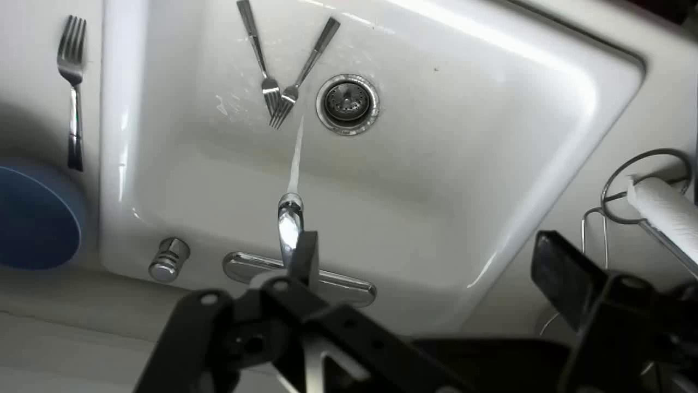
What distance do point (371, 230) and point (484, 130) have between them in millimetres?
271

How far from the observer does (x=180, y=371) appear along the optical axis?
0.083 meters

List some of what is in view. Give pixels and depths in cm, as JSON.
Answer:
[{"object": "chrome spout", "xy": [289, 224], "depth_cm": 42.3}, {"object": "white sink", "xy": [436, 164], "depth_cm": 76.6}, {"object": "blue bowl", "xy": [35, 218], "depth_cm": 58.6}, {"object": "worktop", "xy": [32, 49], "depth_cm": 46.5}, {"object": "drain", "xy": [348, 103], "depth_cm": 71.0}]

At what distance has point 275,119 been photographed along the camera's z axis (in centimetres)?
71.5

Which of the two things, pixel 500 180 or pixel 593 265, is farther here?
pixel 500 180

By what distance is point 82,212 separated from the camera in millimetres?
544

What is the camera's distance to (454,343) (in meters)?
0.094

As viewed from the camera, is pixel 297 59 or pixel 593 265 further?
pixel 297 59

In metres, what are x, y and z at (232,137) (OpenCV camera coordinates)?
(-0.215, -0.111, 0.727)

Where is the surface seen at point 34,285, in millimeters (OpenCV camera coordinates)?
(-482, 132, 611)

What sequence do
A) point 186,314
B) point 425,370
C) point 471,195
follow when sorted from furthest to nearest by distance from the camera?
point 471,195
point 186,314
point 425,370

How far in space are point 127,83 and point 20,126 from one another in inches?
6.39

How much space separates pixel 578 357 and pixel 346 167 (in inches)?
27.35

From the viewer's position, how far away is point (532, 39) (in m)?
0.493

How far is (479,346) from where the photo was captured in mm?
93

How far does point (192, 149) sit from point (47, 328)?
1.118 ft

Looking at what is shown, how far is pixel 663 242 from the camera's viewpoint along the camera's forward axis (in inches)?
24.60

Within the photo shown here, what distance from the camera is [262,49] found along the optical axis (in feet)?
2.128
